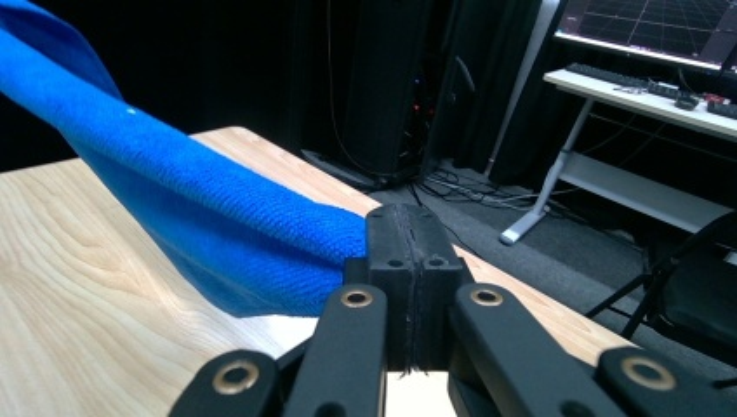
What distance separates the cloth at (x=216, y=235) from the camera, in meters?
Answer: 0.14 m.
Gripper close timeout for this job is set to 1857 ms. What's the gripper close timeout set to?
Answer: 1857 ms
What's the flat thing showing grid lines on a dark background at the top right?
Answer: It's a computer monitor that is switched on.
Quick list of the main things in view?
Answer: Gripper, blue cloth, wooden table, white desk, keyboard, monitor, black chair, cables
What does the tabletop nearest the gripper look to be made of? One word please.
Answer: Wood
